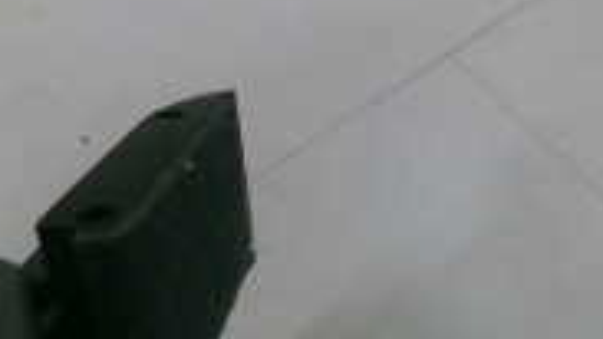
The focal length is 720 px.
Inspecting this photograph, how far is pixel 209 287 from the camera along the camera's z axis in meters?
0.101

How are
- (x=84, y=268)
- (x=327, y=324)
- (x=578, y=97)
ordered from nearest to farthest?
1. (x=84, y=268)
2. (x=327, y=324)
3. (x=578, y=97)

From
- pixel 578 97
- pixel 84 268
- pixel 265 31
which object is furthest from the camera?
pixel 265 31

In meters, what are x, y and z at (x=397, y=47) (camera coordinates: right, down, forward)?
(0.024, -0.030, 0.177)

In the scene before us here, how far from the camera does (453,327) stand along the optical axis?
0.459ft

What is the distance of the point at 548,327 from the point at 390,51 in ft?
0.255

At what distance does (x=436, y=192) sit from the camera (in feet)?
0.511

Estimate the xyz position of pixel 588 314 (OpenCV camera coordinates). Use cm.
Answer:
(5.8, 3.0, 13.8)

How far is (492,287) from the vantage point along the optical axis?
0.470ft

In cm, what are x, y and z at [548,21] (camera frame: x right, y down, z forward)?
(6.3, -3.8, 17.6)

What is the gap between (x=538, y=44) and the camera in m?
0.173

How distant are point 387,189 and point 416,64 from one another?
35 millimetres

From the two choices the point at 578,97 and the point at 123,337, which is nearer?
the point at 123,337

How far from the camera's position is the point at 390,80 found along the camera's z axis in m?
0.173

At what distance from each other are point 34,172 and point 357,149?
0.071 meters

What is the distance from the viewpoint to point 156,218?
0.085 meters

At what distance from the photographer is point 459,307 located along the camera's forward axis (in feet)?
0.465

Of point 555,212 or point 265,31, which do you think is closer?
point 555,212

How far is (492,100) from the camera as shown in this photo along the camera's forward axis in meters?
0.166

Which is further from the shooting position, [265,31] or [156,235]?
[265,31]

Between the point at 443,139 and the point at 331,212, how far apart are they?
31 mm

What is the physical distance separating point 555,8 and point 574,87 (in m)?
0.025

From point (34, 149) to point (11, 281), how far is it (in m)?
0.096
